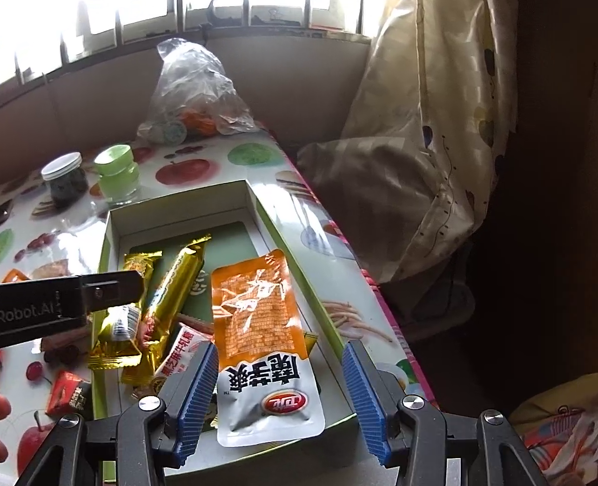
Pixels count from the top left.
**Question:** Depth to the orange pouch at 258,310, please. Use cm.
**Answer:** About 16.4 centimeters

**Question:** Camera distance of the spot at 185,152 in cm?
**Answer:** About 44.1 centimeters

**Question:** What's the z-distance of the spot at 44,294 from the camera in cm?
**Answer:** About 6.2 centimeters

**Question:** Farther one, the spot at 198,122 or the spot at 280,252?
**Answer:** The spot at 198,122

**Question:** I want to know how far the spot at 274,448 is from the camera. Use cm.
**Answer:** About 10.8 centimeters

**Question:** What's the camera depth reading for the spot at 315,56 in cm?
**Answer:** About 56.8 centimeters

